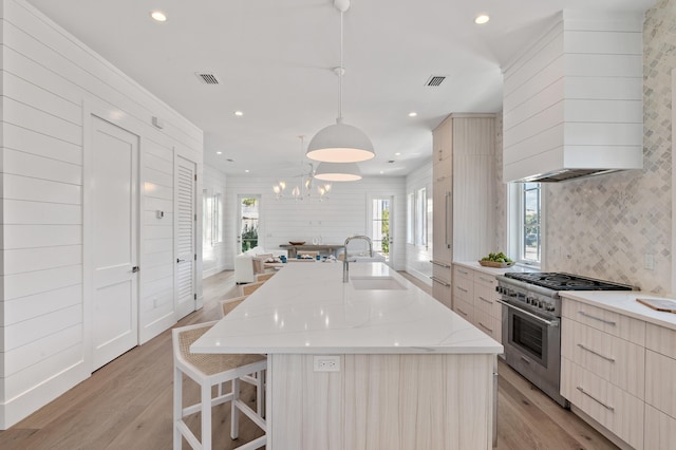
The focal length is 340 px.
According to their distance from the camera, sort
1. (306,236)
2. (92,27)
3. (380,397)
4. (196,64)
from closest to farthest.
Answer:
(380,397) → (92,27) → (196,64) → (306,236)

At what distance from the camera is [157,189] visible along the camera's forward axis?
13.0ft

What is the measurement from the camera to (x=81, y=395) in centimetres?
256

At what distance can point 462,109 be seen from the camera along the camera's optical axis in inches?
165

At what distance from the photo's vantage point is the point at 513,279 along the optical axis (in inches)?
113

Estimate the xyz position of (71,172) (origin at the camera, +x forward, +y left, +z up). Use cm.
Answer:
(265, 210, 41)

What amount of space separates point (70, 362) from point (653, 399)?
3846 mm

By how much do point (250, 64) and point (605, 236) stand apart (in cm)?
329

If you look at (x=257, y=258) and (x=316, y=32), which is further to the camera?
(x=257, y=258)

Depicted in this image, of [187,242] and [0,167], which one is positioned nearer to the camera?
[0,167]

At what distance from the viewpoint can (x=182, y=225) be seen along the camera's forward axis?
4.62 metres

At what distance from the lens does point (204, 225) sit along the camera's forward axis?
8008 mm

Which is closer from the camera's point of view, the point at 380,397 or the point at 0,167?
the point at 380,397

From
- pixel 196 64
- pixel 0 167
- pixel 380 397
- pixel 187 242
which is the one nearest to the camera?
pixel 380 397

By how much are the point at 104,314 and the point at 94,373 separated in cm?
50

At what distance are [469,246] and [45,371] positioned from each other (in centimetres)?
432

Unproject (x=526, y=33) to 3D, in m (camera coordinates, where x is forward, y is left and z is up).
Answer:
(2.57, -1.44, 1.47)

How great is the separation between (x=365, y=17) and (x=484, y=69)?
1404 millimetres

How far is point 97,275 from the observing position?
2943 millimetres

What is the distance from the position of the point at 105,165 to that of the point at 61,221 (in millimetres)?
740

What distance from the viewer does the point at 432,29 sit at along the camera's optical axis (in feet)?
8.30

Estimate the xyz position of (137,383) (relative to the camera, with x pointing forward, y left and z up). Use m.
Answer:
(2.76, 1.65, -1.31)

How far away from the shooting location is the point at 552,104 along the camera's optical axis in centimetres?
249
